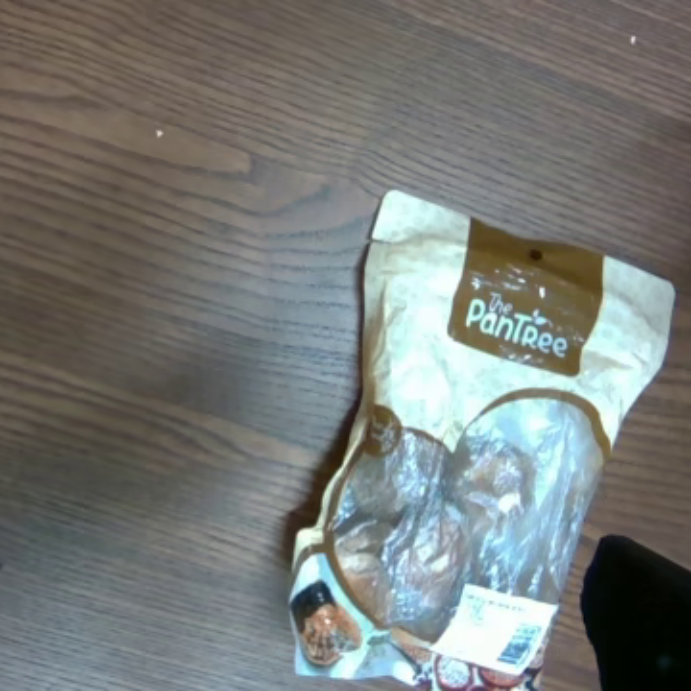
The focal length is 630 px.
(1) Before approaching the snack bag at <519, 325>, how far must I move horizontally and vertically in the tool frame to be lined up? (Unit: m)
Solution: right 0.116 meters; down 0.046 meters
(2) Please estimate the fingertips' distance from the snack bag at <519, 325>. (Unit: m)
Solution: approx 0.230 meters
